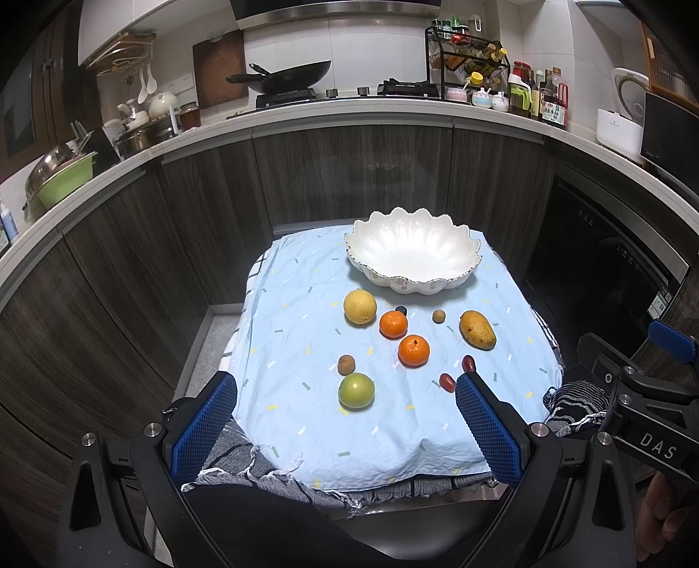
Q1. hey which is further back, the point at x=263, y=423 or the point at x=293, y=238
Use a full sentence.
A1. Between the point at x=263, y=423 and the point at x=293, y=238, the one lying at greater depth is the point at x=293, y=238.

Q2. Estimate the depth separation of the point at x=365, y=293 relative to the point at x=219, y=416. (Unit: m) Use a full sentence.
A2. The point at x=365, y=293 is farther from the camera than the point at x=219, y=416 by 0.354m.

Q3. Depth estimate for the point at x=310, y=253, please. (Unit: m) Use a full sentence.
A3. From where the picture was taken, the point at x=310, y=253 is about 0.625m away.

